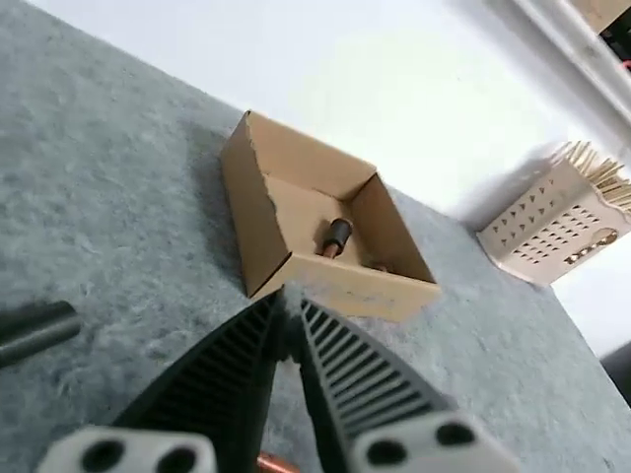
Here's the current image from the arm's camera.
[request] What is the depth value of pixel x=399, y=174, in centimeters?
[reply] About 58.8 cm.
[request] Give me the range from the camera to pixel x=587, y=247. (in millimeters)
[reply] About 672 mm.
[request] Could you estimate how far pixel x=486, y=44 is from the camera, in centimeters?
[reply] About 48.5 cm.
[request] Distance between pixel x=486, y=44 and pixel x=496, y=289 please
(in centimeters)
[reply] About 29.7 cm.
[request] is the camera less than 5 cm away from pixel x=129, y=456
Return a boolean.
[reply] False
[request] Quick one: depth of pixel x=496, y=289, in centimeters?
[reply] About 58.1 cm.
